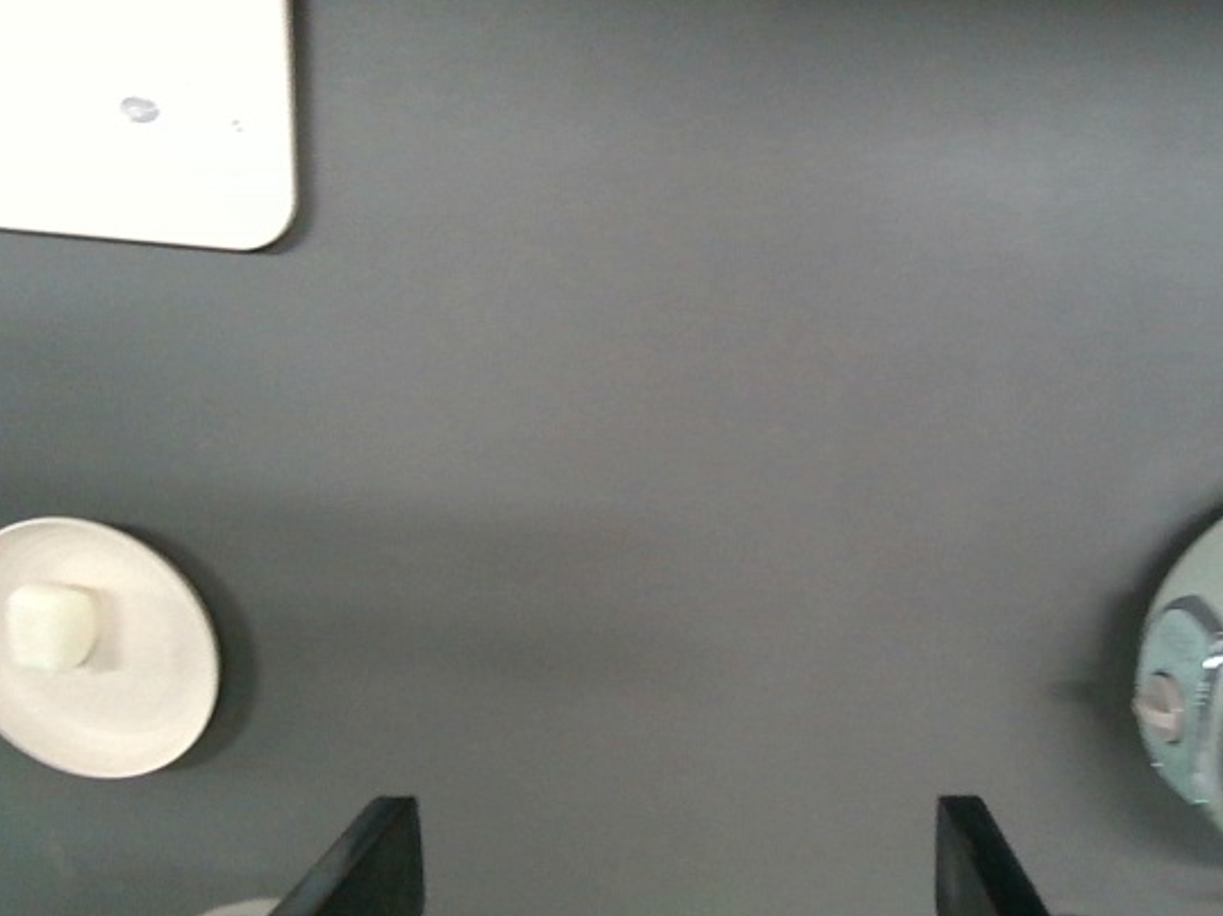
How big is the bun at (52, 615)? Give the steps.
Actual size ≈ 6.0 cm
Opposite edges: (52, 585), (52, 671)
Apparent size = 671 - 585 = 86 px
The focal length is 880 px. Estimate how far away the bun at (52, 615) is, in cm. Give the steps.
Depth = focal length × actual size / apparent size = 880 × 6.0 / 86 = 61.4 cm
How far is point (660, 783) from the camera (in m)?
0.641
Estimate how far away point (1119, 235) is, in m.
0.527
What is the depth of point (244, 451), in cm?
60.2
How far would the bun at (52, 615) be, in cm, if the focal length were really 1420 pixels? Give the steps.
Depth = focal length × actual size / apparent size = 1420 × 6.0 / 86 = 99.1 cm
